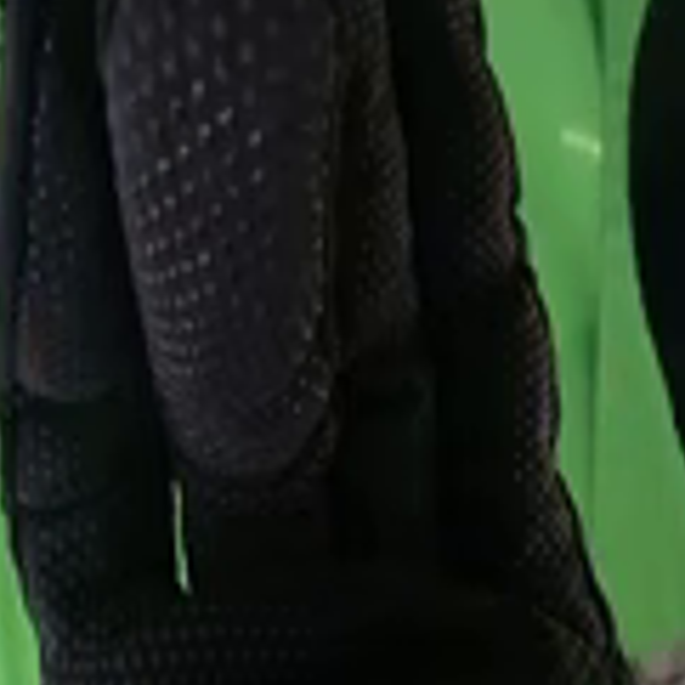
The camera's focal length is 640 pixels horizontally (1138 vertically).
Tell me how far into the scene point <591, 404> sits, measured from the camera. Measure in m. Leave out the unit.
1.338
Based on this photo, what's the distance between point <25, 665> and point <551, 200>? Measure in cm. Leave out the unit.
122.6
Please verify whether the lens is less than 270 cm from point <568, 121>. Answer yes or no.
yes
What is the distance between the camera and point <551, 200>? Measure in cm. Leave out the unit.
128.2
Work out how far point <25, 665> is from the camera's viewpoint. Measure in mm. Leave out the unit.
1372
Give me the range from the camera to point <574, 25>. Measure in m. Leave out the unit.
1.214
